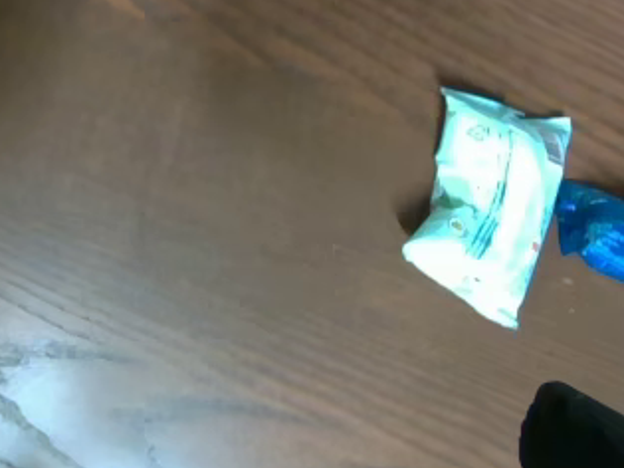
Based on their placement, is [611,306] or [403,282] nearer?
[403,282]

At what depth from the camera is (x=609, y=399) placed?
425 mm

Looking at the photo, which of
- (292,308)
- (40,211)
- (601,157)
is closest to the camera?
(40,211)

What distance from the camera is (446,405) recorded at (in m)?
0.401

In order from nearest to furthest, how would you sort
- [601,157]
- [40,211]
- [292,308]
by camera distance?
[40,211] → [292,308] → [601,157]

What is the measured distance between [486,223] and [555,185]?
4.2 cm

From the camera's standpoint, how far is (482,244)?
1.189 feet

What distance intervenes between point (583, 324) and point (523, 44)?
172 millimetres

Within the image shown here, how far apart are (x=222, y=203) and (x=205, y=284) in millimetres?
47

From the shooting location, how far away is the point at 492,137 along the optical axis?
366mm

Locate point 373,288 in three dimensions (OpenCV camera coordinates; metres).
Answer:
(0.034, 0.031, 0.388)

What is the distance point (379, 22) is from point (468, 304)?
174mm

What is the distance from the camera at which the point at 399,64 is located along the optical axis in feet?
1.265

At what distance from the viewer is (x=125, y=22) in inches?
13.70

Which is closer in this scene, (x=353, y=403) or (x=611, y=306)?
(x=353, y=403)

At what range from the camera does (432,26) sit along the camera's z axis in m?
0.389

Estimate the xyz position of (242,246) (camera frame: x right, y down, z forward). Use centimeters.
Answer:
(-4.0, 0.7, 36.9)

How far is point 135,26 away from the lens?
34.9 centimetres

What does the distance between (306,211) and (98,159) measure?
0.402 feet

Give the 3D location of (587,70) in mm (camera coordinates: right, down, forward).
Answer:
(165, -100, 413)

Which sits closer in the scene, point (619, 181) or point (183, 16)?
point (183, 16)

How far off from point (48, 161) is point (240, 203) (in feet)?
0.364

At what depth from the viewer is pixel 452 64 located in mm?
393
